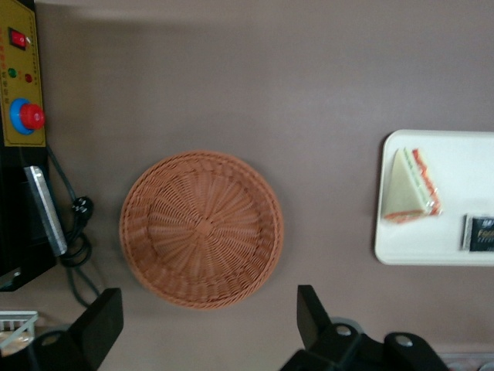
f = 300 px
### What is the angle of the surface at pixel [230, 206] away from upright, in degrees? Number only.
89

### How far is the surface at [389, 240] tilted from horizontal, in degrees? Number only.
1

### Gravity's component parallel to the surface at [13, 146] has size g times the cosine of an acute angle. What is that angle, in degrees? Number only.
1

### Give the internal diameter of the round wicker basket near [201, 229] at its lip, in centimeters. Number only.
27.4

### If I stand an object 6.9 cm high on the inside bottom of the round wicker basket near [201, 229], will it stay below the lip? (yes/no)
no

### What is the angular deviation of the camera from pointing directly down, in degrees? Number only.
7

